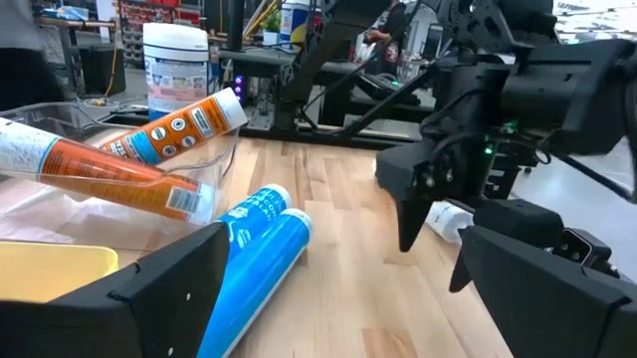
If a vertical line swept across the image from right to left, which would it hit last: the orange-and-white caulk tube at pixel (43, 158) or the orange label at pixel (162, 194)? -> The orange-and-white caulk tube
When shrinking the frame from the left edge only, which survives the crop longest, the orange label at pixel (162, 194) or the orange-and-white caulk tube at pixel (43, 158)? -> The orange label
